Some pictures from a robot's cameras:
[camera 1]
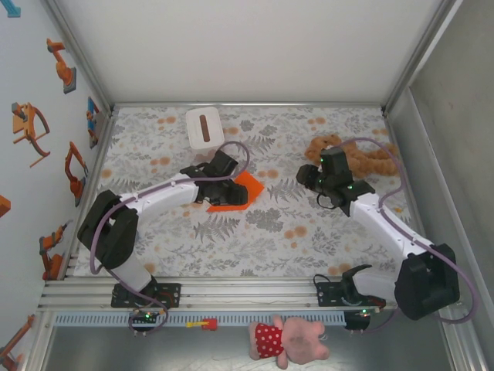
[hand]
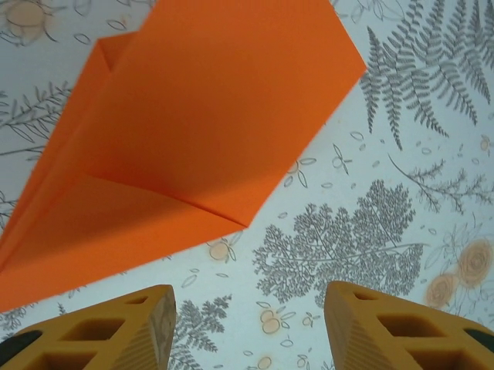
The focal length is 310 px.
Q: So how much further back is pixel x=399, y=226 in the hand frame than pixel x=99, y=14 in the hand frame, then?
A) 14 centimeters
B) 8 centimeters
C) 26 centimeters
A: B
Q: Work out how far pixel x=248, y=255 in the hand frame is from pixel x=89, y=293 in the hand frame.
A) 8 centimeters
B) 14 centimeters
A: A
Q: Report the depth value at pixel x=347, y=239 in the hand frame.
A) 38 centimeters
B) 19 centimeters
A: B
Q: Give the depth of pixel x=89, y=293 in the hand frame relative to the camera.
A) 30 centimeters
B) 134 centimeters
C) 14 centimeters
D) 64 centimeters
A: C
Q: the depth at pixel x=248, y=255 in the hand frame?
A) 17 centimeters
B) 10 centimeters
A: A
